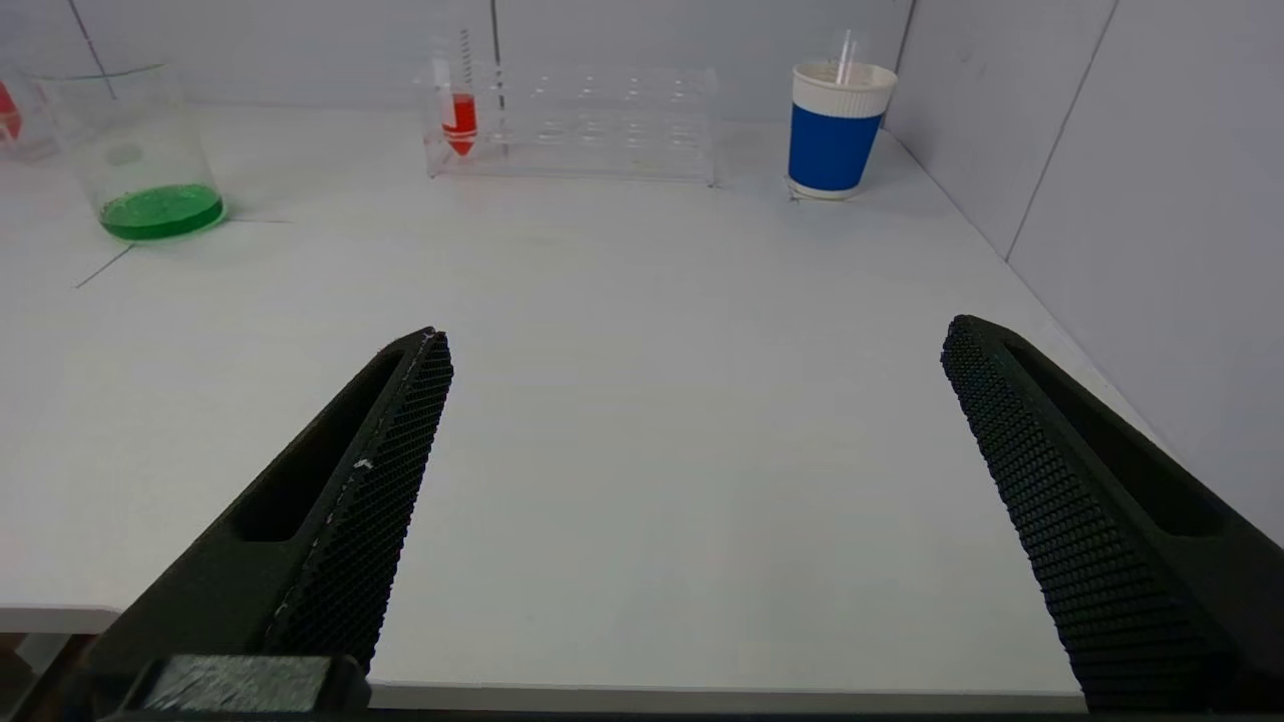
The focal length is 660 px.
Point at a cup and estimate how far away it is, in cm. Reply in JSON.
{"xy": [840, 108], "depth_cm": 46.7}
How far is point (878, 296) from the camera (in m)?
0.409
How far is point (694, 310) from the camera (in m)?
0.388
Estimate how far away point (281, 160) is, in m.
0.546
